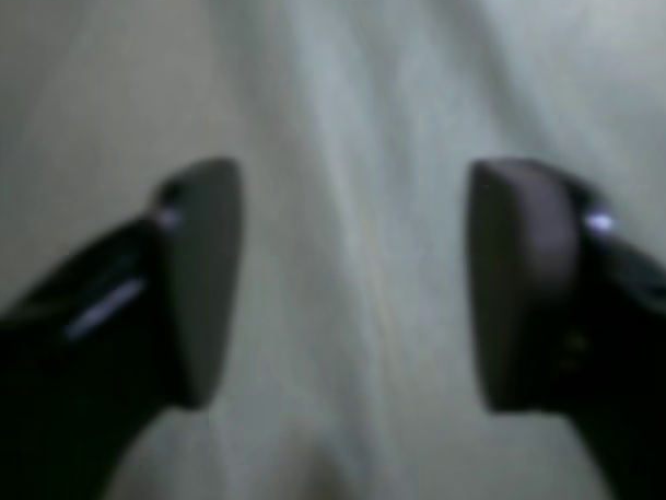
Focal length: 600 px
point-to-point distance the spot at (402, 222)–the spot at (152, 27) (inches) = 5
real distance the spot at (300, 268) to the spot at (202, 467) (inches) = 3
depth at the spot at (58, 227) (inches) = 8
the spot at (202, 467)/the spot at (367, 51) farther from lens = spot at (367, 51)
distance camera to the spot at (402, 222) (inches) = 8
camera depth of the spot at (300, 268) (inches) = 8
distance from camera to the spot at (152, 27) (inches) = 9
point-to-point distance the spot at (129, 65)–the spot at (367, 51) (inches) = 3
